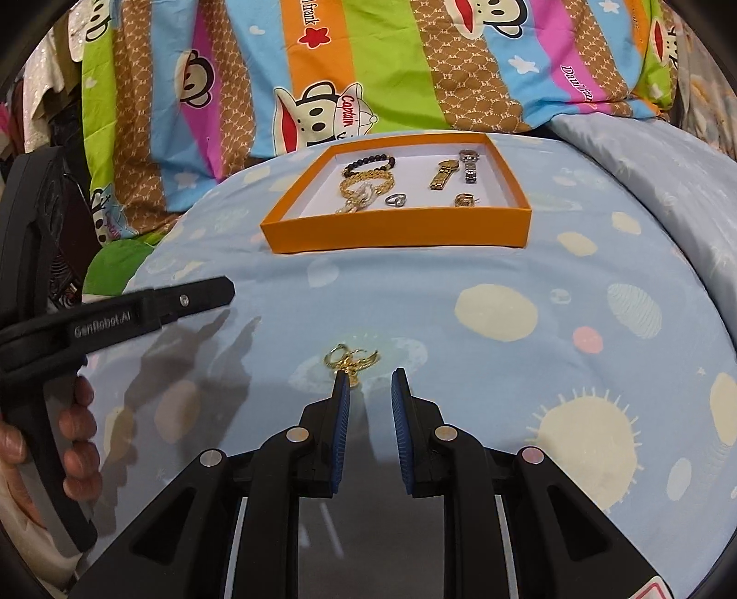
Query: I'd like to know the distance between the spot at pixel 428,552 and the tray near 395,230.
A: 19.3 centimetres
B: 28.0 centimetres
Result: A
Query: How much more remote from the camera is the spot at pixel 385,188 than the spot at pixel 183,360?
A: 14.6 centimetres
B: 9.2 centimetres
Result: B
Query: How far into the scene is the spot at pixel 482,237, counting from the camera?
A: 54.9 centimetres
B: 18.5 centimetres
C: 31.9 centimetres
Result: B
Query: Along the viewing direction, how far away is the tray near 395,230?
A: 19.7 centimetres
B: 27.9 centimetres
C: 39.5 centimetres
D: 56.1 centimetres
Result: A
Query: Determine whether the spot at pixel 499,340 or the spot at pixel 443,105 is closer to the camera.
A: the spot at pixel 443,105
B: the spot at pixel 499,340
Result: B
